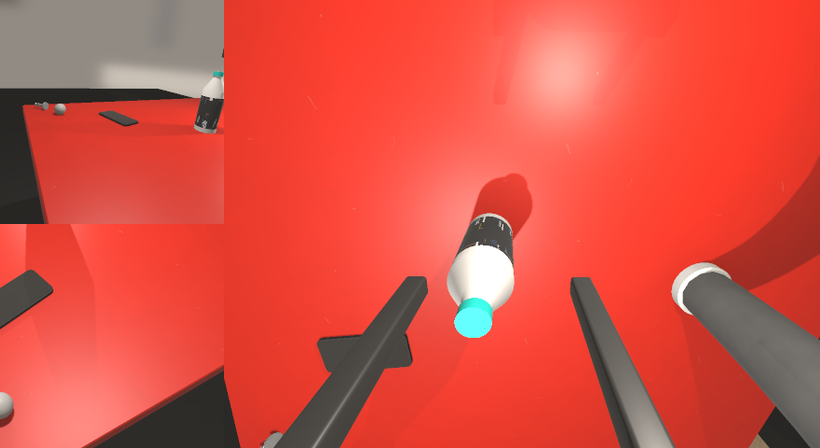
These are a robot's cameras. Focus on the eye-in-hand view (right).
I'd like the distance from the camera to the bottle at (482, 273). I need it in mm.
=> That's 245 millimeters.
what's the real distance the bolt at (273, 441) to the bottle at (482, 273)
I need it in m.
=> Estimated: 0.612 meters.
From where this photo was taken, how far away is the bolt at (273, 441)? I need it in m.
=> Depth: 0.496 meters.
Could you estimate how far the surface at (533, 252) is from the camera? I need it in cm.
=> It's roughly 41.4 centimeters from the lens.
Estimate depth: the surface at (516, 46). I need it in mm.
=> Its depth is about 324 millimeters.
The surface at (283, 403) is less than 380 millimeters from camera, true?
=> no
